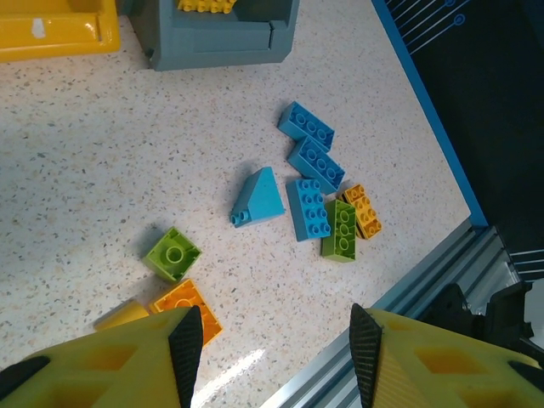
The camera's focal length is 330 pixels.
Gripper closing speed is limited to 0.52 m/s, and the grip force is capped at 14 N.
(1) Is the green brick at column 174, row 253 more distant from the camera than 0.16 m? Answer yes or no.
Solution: Yes
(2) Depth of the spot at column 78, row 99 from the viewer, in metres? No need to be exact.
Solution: 0.27 m
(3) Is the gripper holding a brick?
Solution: No, there is nothing between its fingers.
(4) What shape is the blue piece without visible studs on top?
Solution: Triangular, like a wedge
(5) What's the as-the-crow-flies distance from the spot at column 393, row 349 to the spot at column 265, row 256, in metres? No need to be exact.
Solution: 0.26 m
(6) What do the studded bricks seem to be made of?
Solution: They seem to be made of plastic.
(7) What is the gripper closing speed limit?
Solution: 0.52 m/s
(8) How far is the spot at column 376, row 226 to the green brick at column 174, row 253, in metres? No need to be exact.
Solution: 0.24 m
